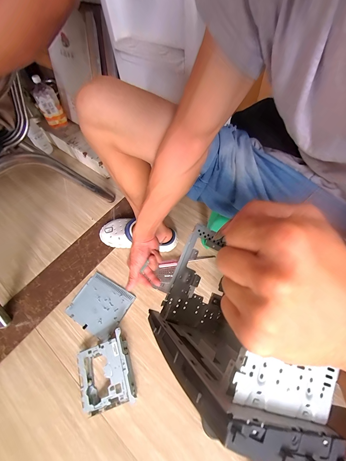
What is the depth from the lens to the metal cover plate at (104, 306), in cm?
65.5
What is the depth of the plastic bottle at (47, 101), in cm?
89.0
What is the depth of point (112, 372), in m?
0.513
